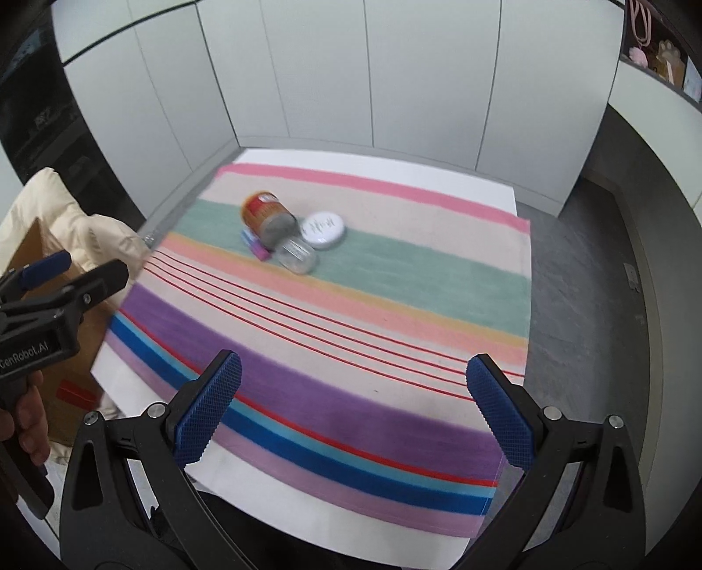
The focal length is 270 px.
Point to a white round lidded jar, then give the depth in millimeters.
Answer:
(324, 229), 338 millimeters

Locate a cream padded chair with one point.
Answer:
[79,215]

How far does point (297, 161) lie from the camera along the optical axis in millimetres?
466

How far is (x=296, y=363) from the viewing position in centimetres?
26.3

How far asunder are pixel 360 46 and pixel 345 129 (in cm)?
42.2

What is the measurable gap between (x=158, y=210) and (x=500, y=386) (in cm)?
152.1

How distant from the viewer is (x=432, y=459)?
198mm

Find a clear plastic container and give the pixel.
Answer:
[299,255]

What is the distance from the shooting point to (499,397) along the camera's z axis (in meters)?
0.075

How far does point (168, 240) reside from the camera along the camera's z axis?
381 millimetres

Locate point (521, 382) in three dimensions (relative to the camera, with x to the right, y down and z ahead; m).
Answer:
(0.176, 0.110, 0.226)

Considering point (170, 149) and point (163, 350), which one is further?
point (170, 149)

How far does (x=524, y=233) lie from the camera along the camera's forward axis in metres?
0.333

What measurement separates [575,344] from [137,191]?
1.907 meters

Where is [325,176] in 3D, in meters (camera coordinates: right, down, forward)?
(-0.045, -0.168, 0.429)

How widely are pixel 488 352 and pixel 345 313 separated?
160 mm

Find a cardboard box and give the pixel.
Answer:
[64,416]

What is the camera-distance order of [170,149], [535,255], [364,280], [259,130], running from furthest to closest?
[259,130] > [170,149] > [535,255] > [364,280]

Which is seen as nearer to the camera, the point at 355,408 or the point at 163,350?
the point at 355,408

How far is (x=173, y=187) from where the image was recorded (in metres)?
1.145

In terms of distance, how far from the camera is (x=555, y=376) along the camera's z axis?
610mm

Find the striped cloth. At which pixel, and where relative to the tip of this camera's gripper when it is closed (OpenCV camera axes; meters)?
(351, 351), offset (-0.002, 0.039, 0.137)
